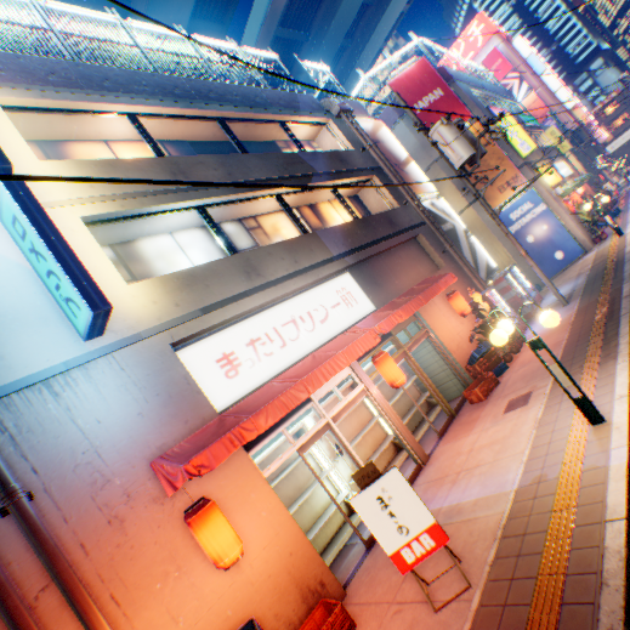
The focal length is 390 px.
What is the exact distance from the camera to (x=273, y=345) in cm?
884

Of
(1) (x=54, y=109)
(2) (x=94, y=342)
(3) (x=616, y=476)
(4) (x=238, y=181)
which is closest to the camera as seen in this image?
(3) (x=616, y=476)

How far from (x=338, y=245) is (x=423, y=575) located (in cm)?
867

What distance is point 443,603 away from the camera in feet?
15.6

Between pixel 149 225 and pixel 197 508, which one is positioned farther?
pixel 149 225

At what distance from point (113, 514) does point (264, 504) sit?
2271 mm

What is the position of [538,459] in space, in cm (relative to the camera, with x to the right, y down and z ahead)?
(370, 239, 612)

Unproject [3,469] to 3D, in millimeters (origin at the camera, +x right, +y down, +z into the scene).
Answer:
(-3753, 1870, 4942)

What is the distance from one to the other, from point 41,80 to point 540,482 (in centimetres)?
1249

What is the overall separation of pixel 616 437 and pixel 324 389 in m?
5.48

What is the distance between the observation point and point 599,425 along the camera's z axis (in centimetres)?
578

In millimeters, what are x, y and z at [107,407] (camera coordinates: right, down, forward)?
(-3187, 1432, 6224)

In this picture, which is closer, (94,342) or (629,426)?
(629,426)

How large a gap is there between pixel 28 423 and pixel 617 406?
8806 millimetres

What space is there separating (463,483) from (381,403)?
111 inches

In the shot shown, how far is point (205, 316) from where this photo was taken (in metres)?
8.03

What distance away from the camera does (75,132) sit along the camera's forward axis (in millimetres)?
9793

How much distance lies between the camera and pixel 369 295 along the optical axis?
1185cm

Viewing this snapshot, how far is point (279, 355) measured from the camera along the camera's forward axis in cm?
879

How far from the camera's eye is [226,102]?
12.6 metres

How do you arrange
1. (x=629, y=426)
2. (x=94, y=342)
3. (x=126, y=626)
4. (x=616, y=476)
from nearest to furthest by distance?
(x=616, y=476) < (x=126, y=626) < (x=629, y=426) < (x=94, y=342)

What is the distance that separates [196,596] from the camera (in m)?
5.51

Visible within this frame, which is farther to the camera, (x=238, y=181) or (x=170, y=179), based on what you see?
(x=238, y=181)
